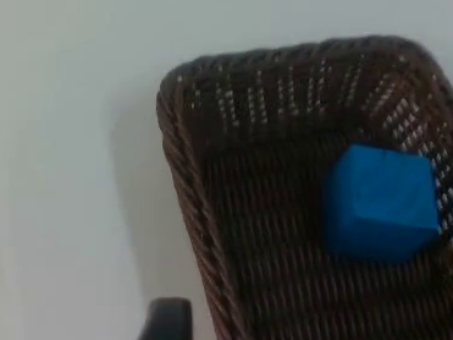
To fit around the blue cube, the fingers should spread 70 mm.
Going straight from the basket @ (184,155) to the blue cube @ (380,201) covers 115 mm.
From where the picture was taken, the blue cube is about 432 mm away.
